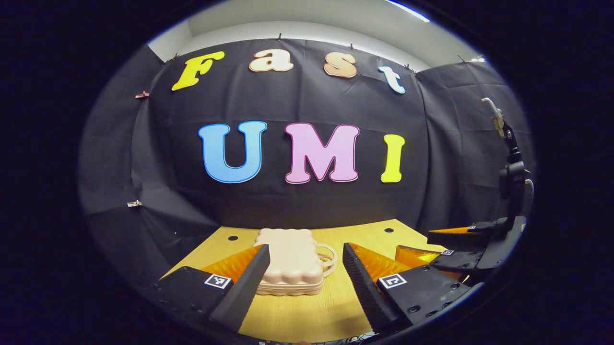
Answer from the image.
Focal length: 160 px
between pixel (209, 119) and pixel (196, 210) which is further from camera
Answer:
pixel (196, 210)
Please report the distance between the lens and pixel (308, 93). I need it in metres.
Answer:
0.656 meters
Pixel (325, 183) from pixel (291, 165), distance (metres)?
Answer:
0.197 meters
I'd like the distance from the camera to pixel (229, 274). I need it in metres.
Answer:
0.079 meters
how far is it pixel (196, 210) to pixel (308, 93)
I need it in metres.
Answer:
0.939 meters
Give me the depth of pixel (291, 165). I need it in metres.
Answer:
0.708 meters
